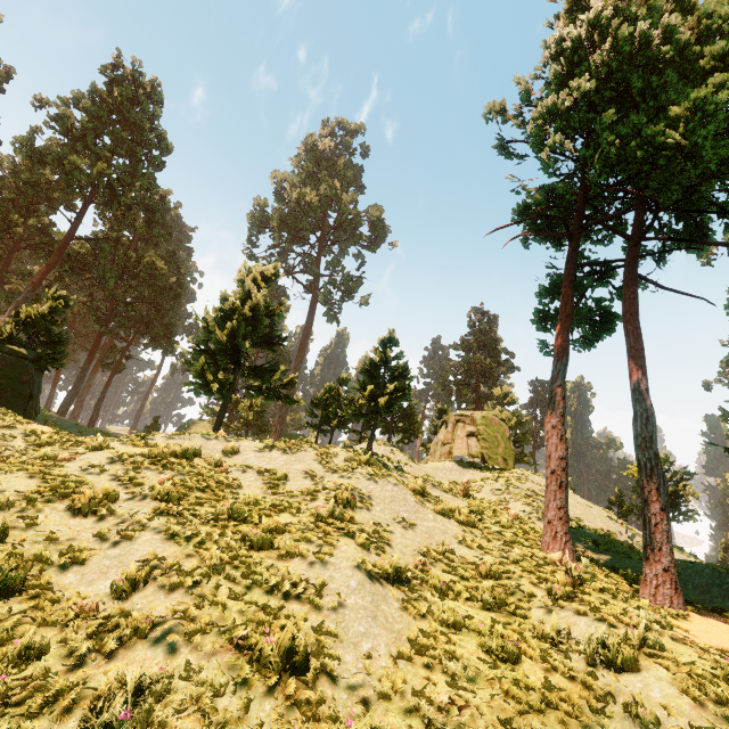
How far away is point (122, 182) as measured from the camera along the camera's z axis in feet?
95.4

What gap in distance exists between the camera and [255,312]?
18.1 metres

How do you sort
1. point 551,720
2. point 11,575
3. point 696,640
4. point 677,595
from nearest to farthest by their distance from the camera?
point 551,720, point 11,575, point 696,640, point 677,595

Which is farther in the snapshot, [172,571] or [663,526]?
[663,526]

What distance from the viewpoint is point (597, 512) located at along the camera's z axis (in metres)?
19.6

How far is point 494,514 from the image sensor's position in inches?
524

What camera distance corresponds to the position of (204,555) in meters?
6.57

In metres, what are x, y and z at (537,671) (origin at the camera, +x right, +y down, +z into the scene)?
(2.75, 4.89, 5.81)

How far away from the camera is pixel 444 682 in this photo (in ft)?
17.3

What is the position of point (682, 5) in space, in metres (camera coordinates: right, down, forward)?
(12.91, -14.57, 14.78)

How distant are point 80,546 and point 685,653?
34.5ft

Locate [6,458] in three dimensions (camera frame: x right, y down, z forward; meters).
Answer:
(-9.60, 2.52, 9.77)

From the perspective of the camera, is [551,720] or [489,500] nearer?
[551,720]

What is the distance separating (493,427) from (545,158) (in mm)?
16610

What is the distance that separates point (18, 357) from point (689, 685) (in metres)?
23.1

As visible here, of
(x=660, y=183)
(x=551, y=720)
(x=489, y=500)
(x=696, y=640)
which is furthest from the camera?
(x=489, y=500)

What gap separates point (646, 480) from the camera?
9789mm

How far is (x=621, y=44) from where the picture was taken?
38.2 ft

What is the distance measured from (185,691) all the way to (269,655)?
3.47 ft

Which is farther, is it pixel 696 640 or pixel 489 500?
pixel 489 500

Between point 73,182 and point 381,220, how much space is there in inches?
1446

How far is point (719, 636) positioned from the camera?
777 cm

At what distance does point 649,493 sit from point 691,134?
10.3 m
